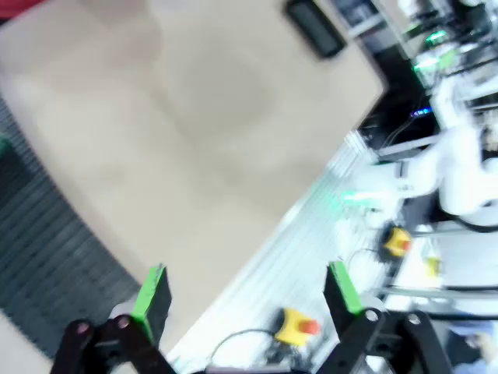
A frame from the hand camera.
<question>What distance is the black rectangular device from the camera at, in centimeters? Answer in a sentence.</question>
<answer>The black rectangular device is at a depth of 63.9 centimeters.</answer>
